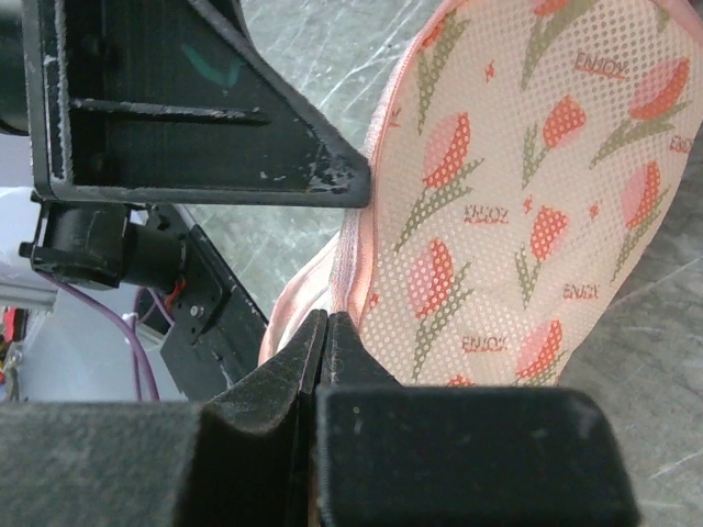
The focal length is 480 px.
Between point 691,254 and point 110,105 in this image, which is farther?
point 691,254

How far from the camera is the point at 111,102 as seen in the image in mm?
123

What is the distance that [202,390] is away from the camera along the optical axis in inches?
17.67

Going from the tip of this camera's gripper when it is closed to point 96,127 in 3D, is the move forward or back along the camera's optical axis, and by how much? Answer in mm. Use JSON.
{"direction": "back", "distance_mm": 25}

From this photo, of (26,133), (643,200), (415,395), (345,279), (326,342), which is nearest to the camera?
(415,395)

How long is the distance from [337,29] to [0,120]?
348 millimetres

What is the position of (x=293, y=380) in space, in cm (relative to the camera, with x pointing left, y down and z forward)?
(1.1, 2.2, 8.8)

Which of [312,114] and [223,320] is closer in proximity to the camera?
[312,114]

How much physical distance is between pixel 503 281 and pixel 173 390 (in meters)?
0.403

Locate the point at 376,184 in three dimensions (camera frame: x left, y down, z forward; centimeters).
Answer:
(-0.8, -2.4, 14.8)

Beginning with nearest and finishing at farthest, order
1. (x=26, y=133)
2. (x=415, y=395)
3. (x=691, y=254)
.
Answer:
(x=415, y=395) → (x=26, y=133) → (x=691, y=254)

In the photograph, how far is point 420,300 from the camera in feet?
0.553

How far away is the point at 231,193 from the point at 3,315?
3.181ft

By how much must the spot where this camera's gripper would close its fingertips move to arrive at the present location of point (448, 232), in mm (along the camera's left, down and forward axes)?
(-41, -29, 19)

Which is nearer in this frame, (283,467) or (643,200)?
(283,467)

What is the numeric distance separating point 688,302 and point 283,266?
0.971 ft

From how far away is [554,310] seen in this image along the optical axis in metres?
0.203

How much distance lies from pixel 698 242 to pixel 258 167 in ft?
0.729

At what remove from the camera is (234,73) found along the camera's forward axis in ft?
0.424

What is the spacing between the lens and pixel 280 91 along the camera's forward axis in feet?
0.425

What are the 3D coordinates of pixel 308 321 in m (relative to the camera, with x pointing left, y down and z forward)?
(0.012, 0.016, 0.131)

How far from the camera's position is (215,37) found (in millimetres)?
128

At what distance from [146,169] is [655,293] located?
24.1 centimetres

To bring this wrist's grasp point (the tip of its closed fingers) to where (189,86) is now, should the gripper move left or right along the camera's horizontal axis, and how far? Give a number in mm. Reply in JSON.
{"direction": "left", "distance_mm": 38}

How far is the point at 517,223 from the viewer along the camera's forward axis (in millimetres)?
182

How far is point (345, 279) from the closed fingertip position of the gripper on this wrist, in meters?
0.014

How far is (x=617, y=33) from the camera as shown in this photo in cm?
17.3
